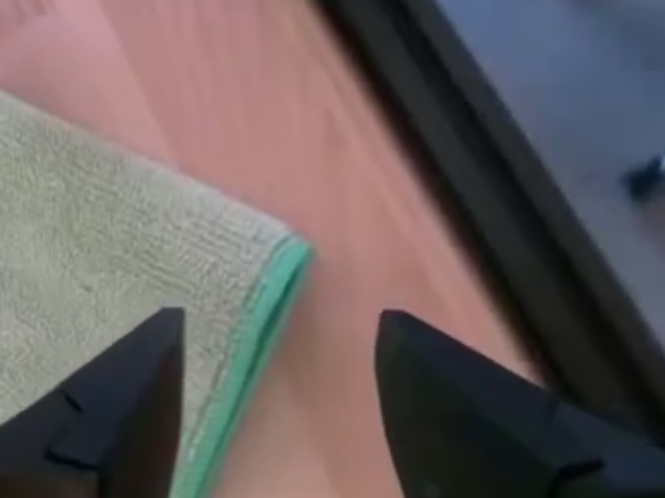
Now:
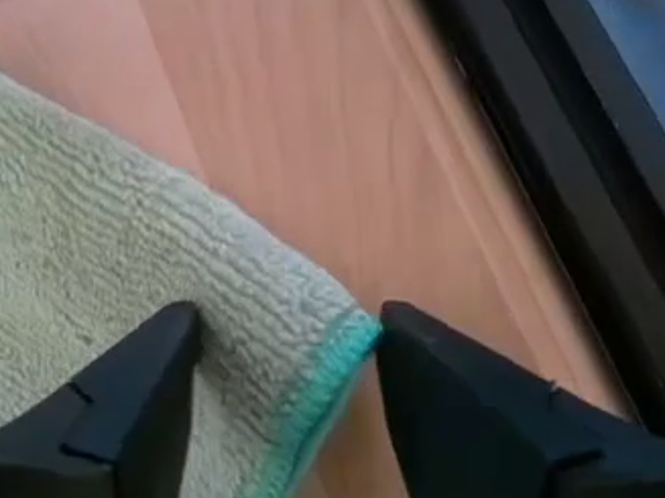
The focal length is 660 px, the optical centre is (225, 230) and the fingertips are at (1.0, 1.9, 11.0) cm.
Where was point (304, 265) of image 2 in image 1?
[252, 213]
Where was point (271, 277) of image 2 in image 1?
[228, 222]
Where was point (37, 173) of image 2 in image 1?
[48, 167]
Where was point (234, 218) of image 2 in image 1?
[198, 184]
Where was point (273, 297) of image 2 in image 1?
[231, 236]
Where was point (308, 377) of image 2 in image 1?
[262, 281]
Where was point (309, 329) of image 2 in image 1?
[258, 252]
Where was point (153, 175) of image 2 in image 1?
[135, 159]
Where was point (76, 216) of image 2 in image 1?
[77, 195]
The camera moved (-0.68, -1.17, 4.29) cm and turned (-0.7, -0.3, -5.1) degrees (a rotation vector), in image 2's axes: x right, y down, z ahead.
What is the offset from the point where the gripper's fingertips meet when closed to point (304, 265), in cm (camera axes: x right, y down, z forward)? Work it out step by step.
Match in image 1: (252, 213)
Lens distortion: small
Without the rotation = (252, 213) rotated by (0.7, 0.3, 5.1) degrees = (257, 208)
Shift in y = 208 - 265 = -57 px
Pixels from centre = 208 - 230 = -22 px
Depth = (focal length * move down - pixels from centre * move ahead) / shift = (660 * (-1.17) - (-22) * 4.29) / (-57) = (-772.2 - (-94.38)) / (-57) = -677.82 / (-57) = 11.9 cm
Right of the camera = (x - centre x) * depth / focal length = (304 - 225) * 11.9 / 660 = 1.4 cm
Down from the camera = (y - centre y) * depth / focal length = (265 - 230) * 11.9 / 660 = 0.6 cm
Offset = (right, down, depth) - fingertips = (1.4, 0.6, 11.9) - (1.0, 1.9, 11.0) = (0.4, -1.3, 0.9) cm
Would the fingertips close on that exact spot? maybe
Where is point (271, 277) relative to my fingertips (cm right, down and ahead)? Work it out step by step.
Match in image 1: (228, 222)
Lens distortion: small
Without the rotation = (228, 222) rotated by (0.7, 0.3, 5.1) degrees = (233, 214)
Shift in y = 214 - 277 = -63 px
Pixels from centre = 214 - 230 = -16 px
Depth = (focal length * move down - pixels from centre * move ahead) / shift = (660 * (-1.17) - (-16) * 4.29) / (-63) = (-772.2 - (-68.64)) / (-63) = -703.56 / (-63) = 11.2 cm
Right of the camera = (x - centre x) * depth / focal length = (271 - 225) * 11.2 / 660 = 0.8 cm
Down from the camera = (y - centre y) * depth / focal length = (277 - 230) * 11.2 / 660 = 0.8 cm
Offset = (right, down, depth) - fingertips = (0.8, 0.8, 11.2) - (1.0, 1.9, 11.0) = (-0.2, -1.1, 0.2) cm
Would the fingertips close on that exact spot? maybe
